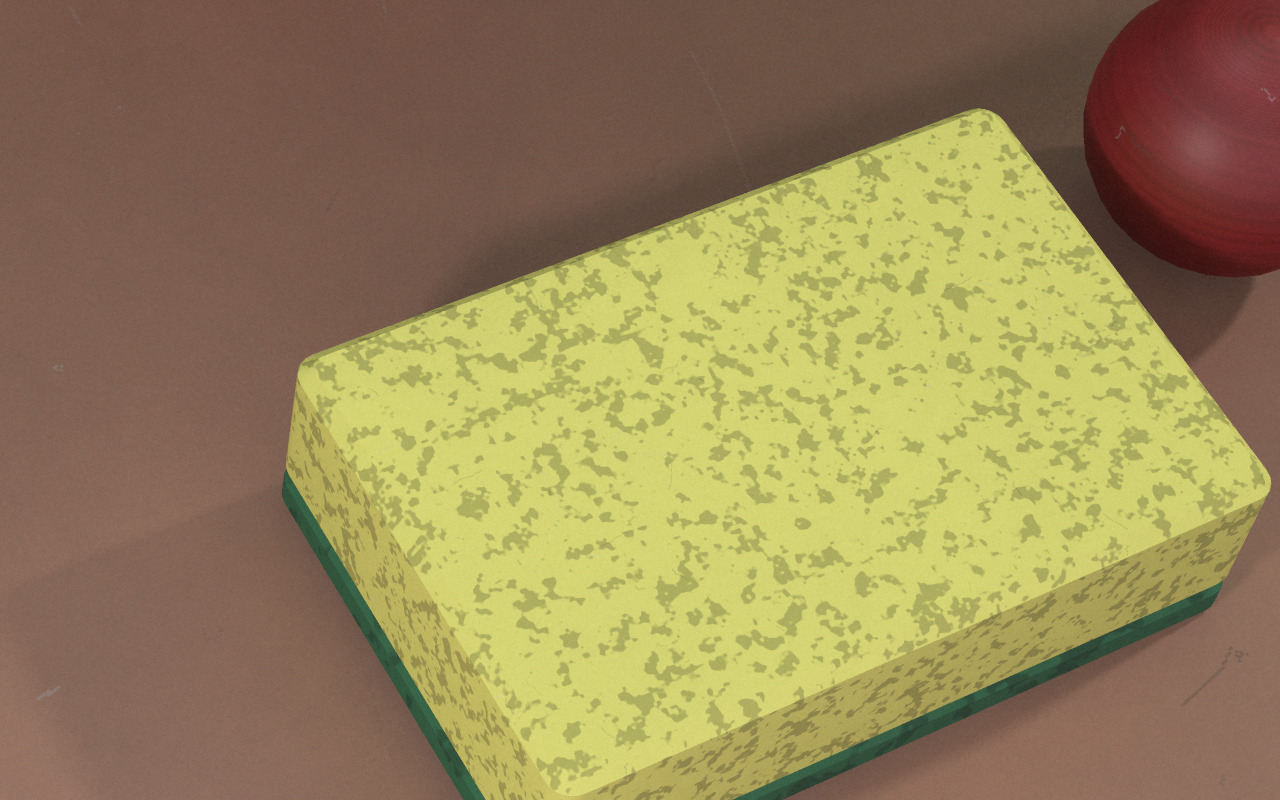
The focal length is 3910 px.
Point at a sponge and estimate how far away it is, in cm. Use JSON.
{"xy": [768, 482], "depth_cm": 50.3}
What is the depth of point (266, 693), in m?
0.510
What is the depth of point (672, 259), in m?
0.522
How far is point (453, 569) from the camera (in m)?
0.489
